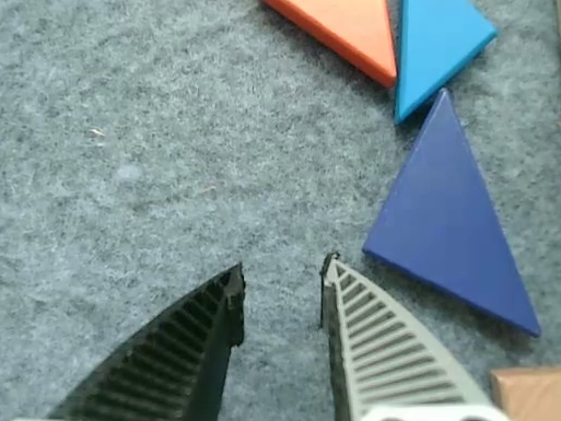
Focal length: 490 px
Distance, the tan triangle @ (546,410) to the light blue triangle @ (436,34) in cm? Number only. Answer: 9.6
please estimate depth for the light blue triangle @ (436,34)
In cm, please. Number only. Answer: 13.0
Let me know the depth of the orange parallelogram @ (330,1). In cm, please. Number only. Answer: 13.3
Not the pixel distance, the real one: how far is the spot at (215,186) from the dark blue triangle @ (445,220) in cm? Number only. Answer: 6.3
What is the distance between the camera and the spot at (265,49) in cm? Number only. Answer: 14.5
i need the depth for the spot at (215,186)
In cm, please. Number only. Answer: 14.3
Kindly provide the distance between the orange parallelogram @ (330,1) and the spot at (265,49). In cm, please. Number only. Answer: 2.3
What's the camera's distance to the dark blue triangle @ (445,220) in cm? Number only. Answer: 12.5
